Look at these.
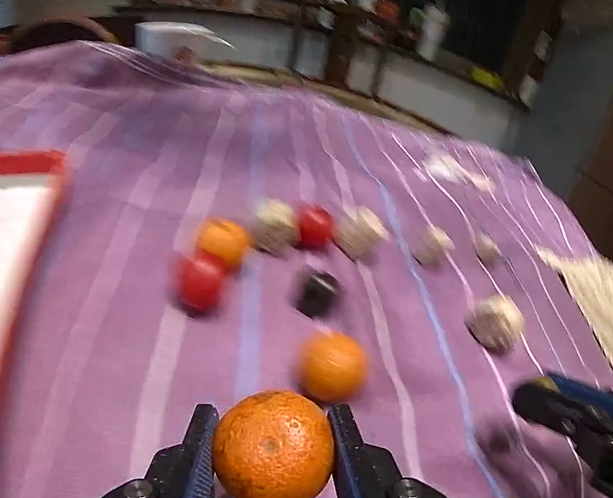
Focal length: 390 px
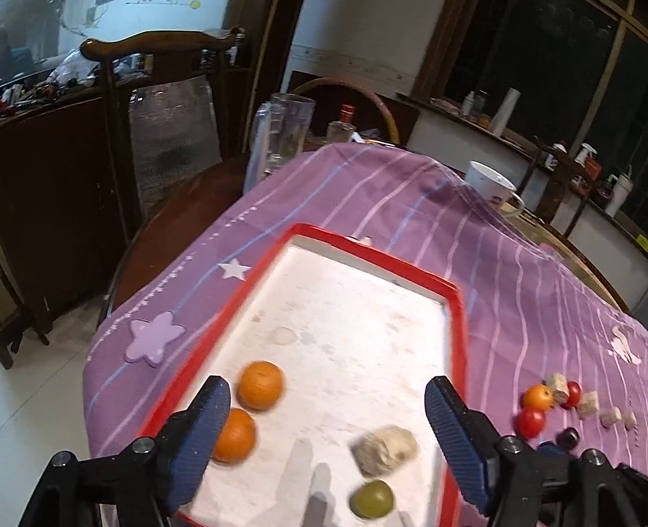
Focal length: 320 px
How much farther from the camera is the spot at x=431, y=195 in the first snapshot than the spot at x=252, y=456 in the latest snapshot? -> 0.244 m
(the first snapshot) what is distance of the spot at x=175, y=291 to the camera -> 0.216 m
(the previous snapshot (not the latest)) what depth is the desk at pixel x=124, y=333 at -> 0.182 m
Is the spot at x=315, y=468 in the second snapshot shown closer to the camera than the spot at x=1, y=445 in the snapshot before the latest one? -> No
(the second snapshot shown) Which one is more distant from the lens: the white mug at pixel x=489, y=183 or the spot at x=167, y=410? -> The white mug at pixel x=489, y=183
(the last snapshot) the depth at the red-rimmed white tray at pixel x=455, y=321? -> 0.307 m
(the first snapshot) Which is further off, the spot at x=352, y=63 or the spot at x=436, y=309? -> The spot at x=352, y=63
